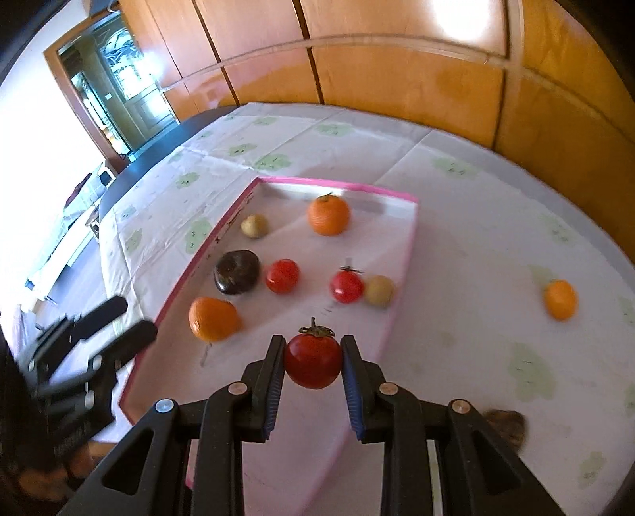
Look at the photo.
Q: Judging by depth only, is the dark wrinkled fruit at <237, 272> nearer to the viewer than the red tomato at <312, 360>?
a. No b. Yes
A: a. No
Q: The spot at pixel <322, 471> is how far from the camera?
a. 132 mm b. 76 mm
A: a. 132 mm
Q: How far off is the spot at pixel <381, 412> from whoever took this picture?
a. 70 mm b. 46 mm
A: a. 70 mm
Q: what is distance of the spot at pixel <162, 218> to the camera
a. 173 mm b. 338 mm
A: b. 338 mm
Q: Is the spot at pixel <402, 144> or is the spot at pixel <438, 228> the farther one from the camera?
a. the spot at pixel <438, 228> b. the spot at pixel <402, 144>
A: b. the spot at pixel <402, 144>
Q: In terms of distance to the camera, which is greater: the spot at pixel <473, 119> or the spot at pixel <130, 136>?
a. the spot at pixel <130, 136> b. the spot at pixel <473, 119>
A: a. the spot at pixel <130, 136>
